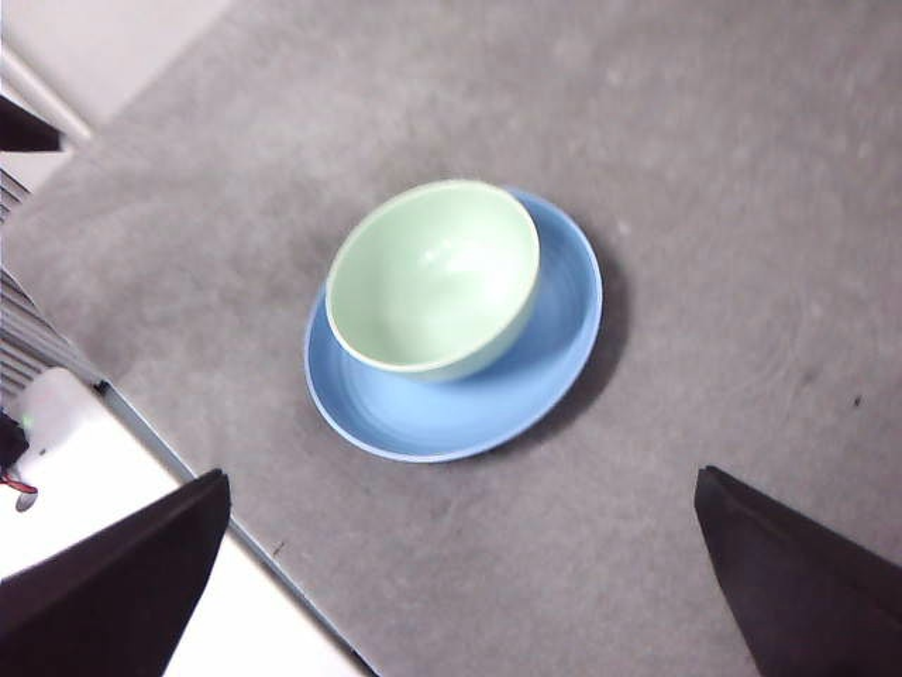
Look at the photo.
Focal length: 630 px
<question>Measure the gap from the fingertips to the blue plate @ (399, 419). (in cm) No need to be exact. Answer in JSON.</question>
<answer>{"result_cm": 27}</answer>
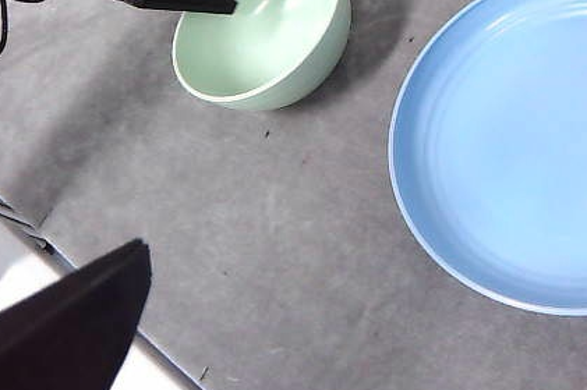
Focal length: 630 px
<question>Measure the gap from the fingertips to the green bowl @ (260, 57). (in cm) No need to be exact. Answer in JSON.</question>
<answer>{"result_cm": 36}</answer>
